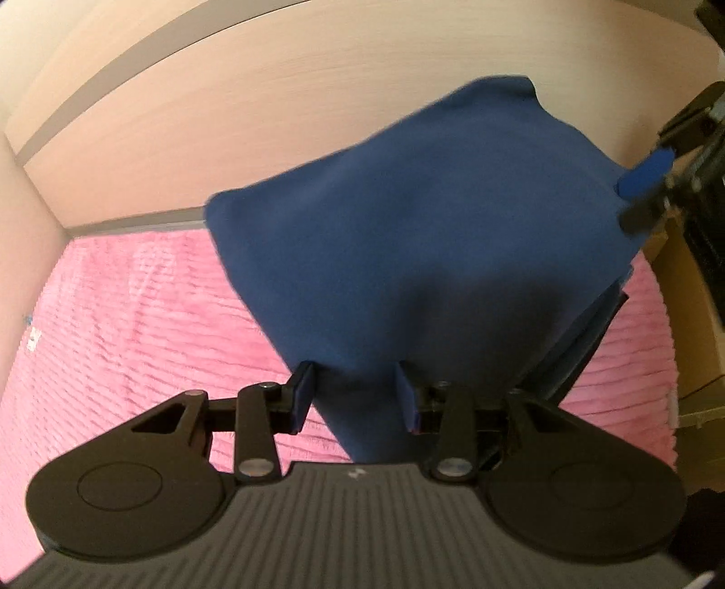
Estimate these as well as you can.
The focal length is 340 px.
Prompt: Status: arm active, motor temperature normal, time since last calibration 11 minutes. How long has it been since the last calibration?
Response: It has been 11 minutes since the last calibration.

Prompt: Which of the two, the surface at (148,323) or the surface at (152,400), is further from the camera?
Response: the surface at (148,323)

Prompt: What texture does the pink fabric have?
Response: The pink fabric has a wrinkled, ribbed texture.

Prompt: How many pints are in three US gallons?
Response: 24 pints

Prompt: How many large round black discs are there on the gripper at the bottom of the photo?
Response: There are two large round black discs on the gripper.

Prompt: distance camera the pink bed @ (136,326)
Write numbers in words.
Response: forty-four centimetres

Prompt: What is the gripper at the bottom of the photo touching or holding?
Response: Dark blue fabric

